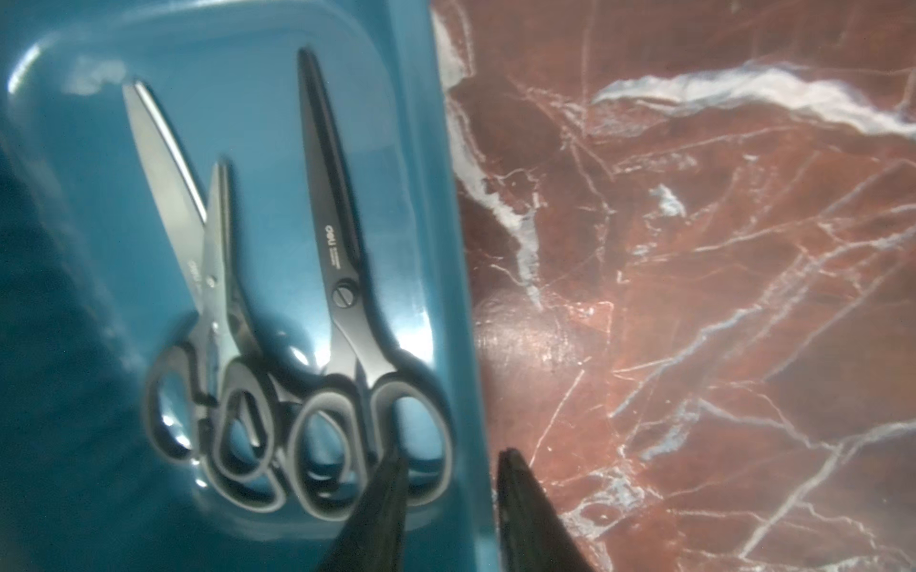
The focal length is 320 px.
Q1. Forward distance along the gripper's pointing direction, fingertips to the scissors at column 233, row 390? Tell me briefly.
A1. Estimated 3.7 cm.

Q2. In the left-right direction, how far is the scissors at column 233, row 390 from the fingers? Tell me briefly.
A2. From here, 9.0 cm to the left.

